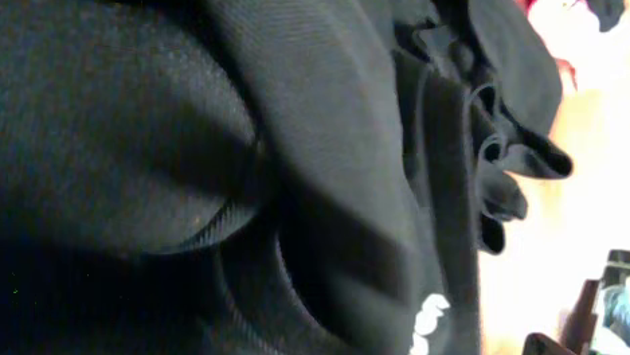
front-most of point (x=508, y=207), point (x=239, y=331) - Point (x=239, y=331).
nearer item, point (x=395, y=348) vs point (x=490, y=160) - Point (x=395, y=348).
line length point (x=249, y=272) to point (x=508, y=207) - 16.5 centimeters.
